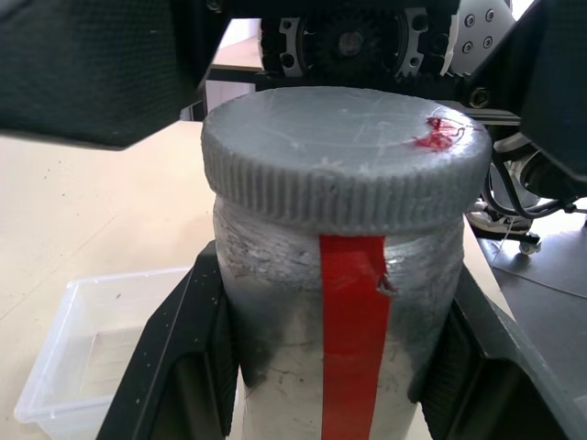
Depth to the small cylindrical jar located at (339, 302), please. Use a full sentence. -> From the lens, the small cylindrical jar located at (339, 302) is about 56 millimeters away.
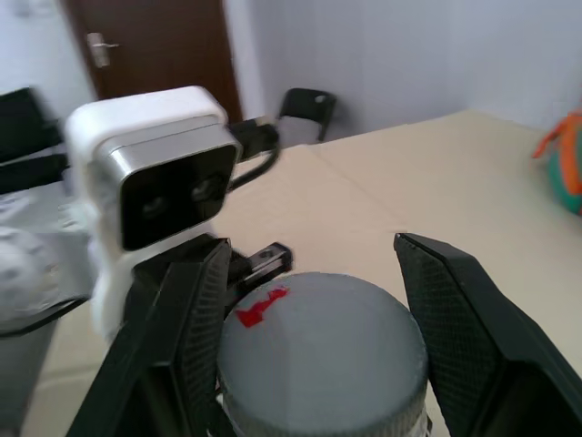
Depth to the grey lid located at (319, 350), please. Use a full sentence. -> From the lens, the grey lid located at (319, 350) is about 79 millimeters away.
